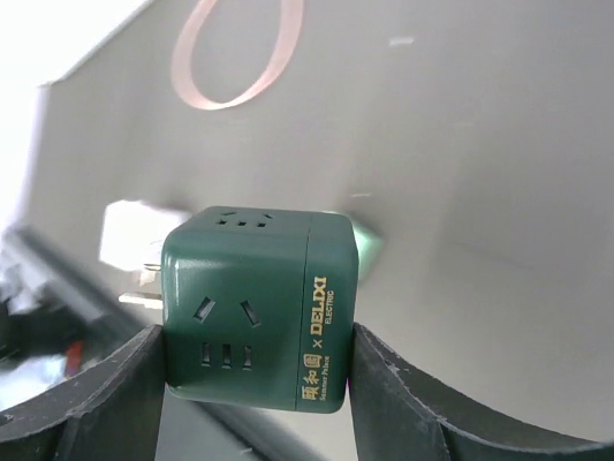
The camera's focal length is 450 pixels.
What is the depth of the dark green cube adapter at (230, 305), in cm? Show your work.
True span ≈ 5.5 cm
Edges: (163, 300), (353, 315)
Apparent span = √((353 - 163)² + (315 - 300)²) = 191 px
Depth = focal length · true span / apparent span = 450 · 5.5 / 191 = 13.0 cm
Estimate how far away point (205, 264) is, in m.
0.13
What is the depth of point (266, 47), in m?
0.39
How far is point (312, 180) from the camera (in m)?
0.35
